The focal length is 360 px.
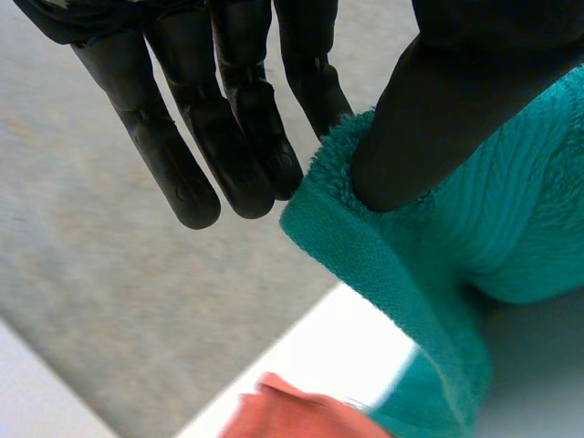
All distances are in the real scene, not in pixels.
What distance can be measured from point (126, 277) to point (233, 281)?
7.48 inches

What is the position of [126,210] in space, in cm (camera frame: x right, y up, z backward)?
(-29.8, 2.1, -63.8)

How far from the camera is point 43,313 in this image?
604mm

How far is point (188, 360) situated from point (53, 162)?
42.3cm

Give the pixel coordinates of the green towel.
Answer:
[492, 220]

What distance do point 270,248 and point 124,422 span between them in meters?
0.406

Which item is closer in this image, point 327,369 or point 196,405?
point 327,369

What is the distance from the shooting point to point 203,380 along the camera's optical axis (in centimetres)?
66.8

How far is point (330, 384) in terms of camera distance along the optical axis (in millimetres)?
462

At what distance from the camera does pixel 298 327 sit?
686mm

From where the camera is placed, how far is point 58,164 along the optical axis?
611mm

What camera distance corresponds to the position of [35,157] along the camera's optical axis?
0.602 metres

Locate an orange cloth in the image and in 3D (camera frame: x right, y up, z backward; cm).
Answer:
(292, 416), at (0.0, -21.7, -39.7)

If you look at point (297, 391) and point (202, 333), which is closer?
point (297, 391)

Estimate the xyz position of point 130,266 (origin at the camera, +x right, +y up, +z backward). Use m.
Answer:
(-0.290, -0.080, -0.639)

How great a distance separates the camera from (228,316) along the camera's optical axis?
0.681 m

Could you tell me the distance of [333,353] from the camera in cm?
51.6

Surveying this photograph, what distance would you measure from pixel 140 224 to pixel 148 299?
136 millimetres
